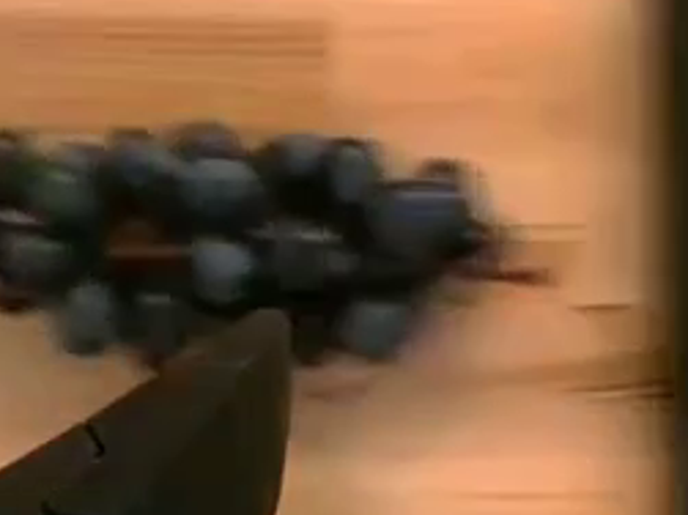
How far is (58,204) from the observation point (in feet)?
0.775

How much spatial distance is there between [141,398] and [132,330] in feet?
0.538

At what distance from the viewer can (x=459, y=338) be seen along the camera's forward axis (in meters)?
0.252

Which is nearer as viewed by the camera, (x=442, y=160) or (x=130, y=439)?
(x=130, y=439)

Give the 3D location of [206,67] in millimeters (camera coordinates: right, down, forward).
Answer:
(-38, -54, 252)

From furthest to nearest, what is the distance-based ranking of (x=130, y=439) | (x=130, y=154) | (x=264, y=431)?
(x=130, y=154) > (x=264, y=431) > (x=130, y=439)

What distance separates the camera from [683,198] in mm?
251

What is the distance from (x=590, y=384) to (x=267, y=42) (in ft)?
0.444

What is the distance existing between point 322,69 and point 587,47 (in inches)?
3.15

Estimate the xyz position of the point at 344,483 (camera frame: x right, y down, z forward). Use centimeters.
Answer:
(0.1, 6.1, 24.8)

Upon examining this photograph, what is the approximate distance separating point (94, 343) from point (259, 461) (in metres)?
0.159

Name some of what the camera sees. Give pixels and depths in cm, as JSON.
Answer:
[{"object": "grapes", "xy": [195, 247], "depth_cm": 24.0}]

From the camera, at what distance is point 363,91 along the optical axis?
0.254 meters

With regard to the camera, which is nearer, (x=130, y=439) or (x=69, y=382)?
(x=130, y=439)

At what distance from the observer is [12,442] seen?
244 mm

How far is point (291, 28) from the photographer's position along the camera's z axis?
0.835 ft

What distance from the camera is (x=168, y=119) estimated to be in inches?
9.88

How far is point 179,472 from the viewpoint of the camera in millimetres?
72
